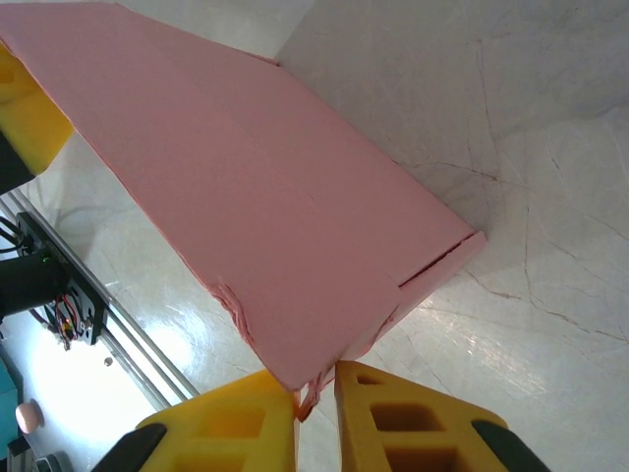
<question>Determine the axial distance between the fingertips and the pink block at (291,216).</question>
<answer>0.025m</answer>
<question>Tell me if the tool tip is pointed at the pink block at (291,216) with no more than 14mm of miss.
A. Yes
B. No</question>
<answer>B. No</answer>
